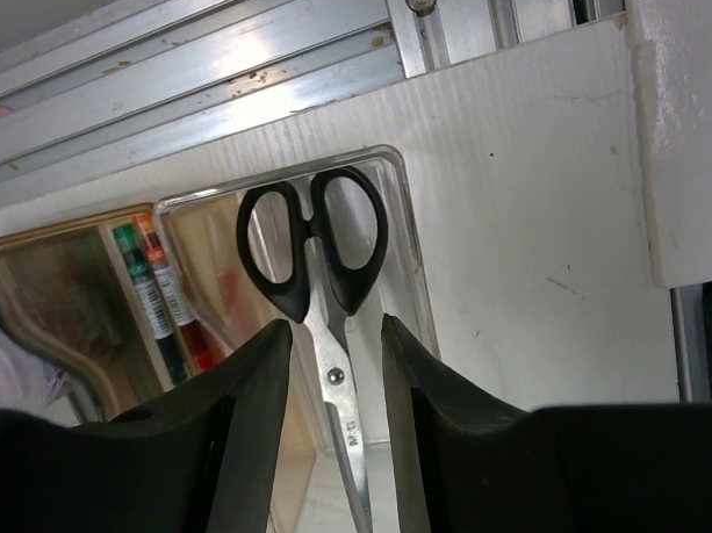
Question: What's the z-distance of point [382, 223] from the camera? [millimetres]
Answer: ~195 mm

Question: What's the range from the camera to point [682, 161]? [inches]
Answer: ~6.8 in

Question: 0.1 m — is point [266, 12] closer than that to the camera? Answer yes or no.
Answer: No

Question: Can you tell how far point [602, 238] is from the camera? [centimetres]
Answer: ~18.9 cm

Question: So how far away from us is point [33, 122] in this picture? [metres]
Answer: ~0.238 m

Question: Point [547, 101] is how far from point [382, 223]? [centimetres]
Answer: ~8.0 cm

